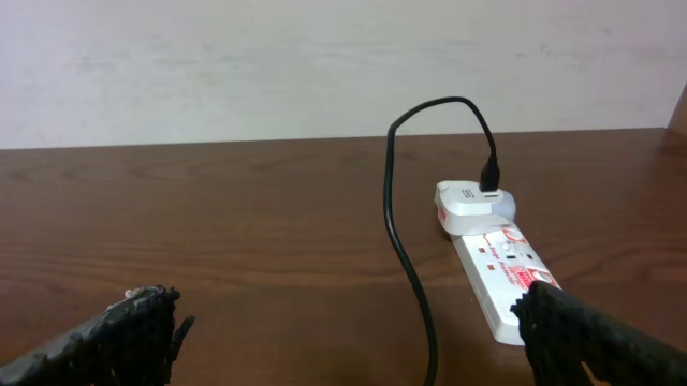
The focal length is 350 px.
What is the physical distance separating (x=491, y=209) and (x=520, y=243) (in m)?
0.043

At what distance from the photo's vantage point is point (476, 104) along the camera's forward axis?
585mm

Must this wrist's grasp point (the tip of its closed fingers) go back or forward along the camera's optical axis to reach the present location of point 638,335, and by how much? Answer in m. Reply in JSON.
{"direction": "back", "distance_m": 0.030}

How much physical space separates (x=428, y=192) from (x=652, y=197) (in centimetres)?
25.4

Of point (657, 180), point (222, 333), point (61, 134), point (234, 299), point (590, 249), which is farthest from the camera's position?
point (61, 134)

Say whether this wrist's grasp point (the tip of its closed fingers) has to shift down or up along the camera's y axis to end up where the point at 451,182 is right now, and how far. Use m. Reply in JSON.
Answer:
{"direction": "up", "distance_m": 0.044}

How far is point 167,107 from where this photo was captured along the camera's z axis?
23.25 inches

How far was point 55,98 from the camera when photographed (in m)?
0.582

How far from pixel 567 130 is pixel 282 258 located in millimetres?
545

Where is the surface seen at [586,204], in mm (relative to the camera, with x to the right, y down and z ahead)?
(286, 15, 401)

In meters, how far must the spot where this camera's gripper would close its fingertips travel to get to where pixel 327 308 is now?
0.215

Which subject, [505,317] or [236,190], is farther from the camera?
[236,190]

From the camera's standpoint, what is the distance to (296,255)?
36.0 centimetres

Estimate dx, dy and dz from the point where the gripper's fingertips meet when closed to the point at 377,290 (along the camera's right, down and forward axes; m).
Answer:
(0.034, 0.054, 0.219)

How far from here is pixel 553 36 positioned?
0.528m

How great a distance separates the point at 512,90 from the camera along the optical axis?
572 mm

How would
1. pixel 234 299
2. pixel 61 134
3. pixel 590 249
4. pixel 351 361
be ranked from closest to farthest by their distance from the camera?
1. pixel 351 361
2. pixel 234 299
3. pixel 590 249
4. pixel 61 134

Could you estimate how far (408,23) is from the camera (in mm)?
521

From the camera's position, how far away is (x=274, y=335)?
0.280 metres

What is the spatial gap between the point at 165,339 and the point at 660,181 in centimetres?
56.0

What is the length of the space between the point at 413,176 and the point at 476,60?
228 mm

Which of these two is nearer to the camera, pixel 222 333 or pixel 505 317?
pixel 505 317

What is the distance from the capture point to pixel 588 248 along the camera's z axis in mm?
343

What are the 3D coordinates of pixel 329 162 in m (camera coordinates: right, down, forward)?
(-0.017, -0.044, 0.538)

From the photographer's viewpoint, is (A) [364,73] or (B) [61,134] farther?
(B) [61,134]

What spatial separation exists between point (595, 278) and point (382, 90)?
0.394 m

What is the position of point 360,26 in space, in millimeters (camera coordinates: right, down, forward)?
(30, -249, 523)
